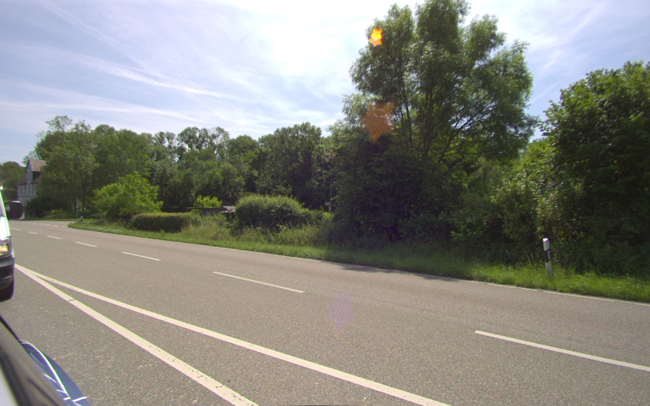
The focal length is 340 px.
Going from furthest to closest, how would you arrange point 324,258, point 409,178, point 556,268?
point 409,178
point 324,258
point 556,268

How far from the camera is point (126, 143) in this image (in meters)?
60.3

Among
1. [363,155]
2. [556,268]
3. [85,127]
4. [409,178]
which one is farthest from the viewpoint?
[85,127]

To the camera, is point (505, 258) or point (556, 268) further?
point (505, 258)

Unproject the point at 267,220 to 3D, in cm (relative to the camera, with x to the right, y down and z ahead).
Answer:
(-269, 96, 1750)

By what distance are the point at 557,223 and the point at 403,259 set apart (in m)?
4.44

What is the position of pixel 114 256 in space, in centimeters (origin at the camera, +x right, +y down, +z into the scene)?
(-671, 175, 1105)

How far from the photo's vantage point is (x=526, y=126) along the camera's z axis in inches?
532

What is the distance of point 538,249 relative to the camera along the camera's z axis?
357 inches

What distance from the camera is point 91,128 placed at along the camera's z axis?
180 feet

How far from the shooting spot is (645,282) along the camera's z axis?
20.2ft

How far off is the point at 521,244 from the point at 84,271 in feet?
37.7

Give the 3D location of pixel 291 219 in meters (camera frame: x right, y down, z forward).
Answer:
(-1.40, 0.83, 16.44)

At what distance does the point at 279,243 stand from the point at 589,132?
1126 cm

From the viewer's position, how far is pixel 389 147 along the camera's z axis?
43.9 feet

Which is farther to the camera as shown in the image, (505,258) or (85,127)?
(85,127)

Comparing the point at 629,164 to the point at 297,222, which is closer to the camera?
the point at 629,164

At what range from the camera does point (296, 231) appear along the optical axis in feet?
49.5

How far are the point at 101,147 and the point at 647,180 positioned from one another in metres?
67.5

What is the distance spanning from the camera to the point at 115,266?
359 inches

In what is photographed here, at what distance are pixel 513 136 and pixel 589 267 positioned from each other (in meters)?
7.42

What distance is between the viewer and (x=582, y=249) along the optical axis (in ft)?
27.4

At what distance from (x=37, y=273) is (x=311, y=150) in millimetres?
57531
